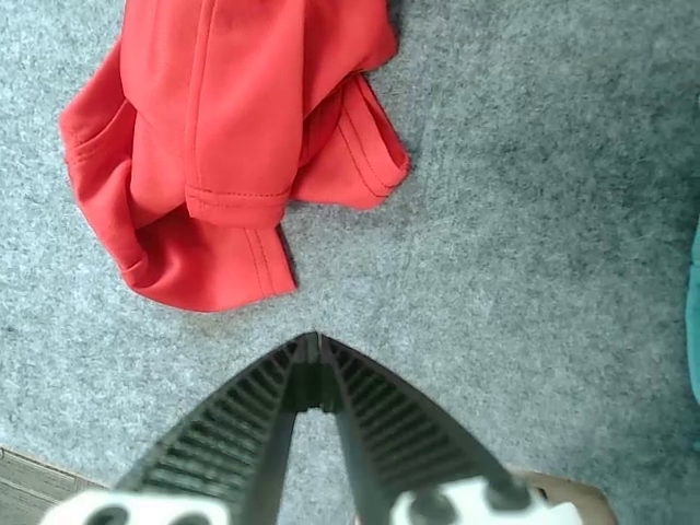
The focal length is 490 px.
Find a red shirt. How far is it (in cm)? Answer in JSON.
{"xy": [220, 131], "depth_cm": 20.6}
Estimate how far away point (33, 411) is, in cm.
30.5
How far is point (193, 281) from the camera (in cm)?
25.6
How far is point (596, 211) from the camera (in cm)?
23.4
